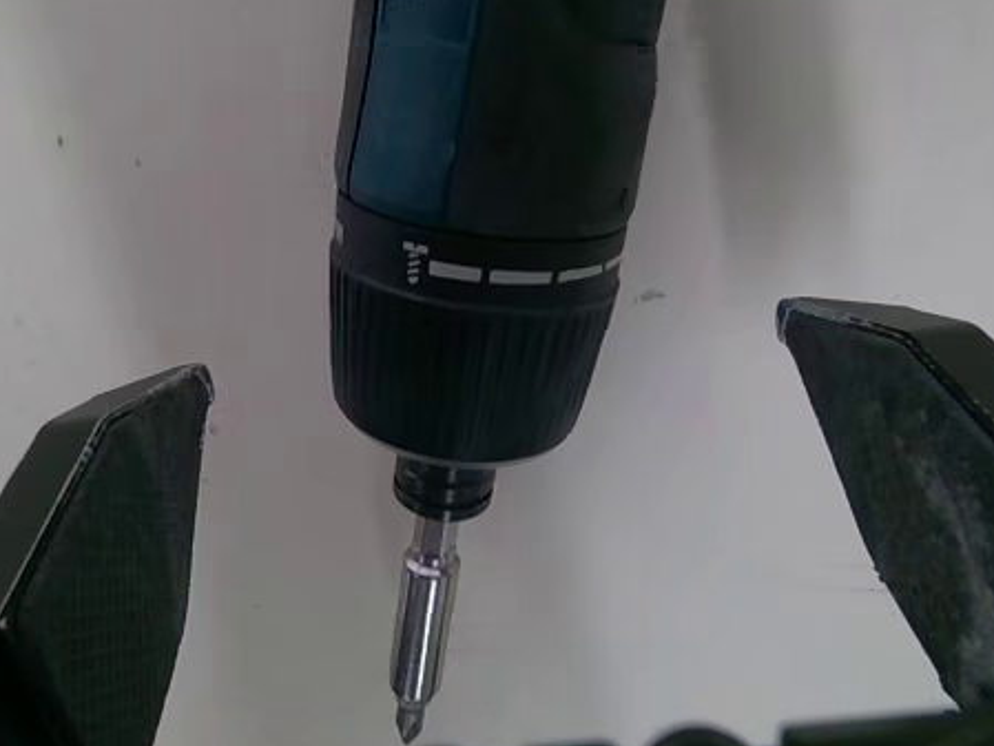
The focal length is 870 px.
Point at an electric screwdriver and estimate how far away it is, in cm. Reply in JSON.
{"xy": [519, 98], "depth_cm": 10.1}
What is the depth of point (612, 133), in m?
0.105
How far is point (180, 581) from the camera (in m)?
0.097
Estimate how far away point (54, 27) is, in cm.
15.3
